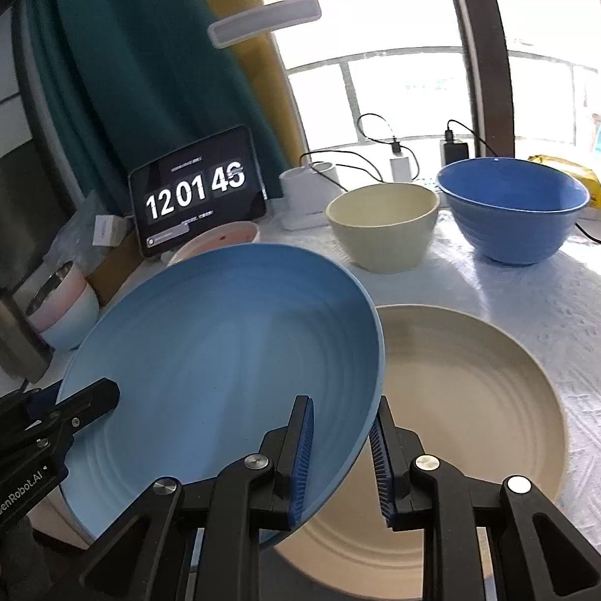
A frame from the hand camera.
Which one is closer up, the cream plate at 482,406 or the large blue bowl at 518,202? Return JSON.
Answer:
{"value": "cream plate"}
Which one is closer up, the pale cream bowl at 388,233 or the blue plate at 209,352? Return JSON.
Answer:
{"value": "blue plate"}
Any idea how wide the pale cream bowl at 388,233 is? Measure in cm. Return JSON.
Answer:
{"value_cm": 9.6}
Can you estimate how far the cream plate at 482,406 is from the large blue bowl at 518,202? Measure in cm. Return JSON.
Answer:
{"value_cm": 26.9}
